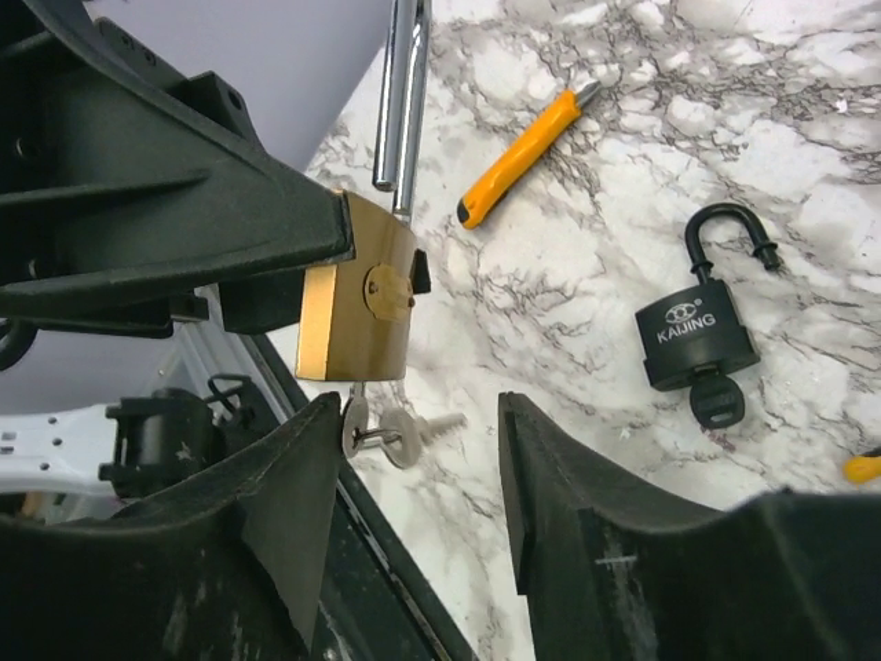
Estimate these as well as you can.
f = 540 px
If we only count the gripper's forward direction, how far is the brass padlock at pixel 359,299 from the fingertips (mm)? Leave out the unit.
9
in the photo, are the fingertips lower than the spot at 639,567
no
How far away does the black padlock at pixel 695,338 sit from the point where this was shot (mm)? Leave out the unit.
291
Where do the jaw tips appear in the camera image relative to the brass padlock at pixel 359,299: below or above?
below
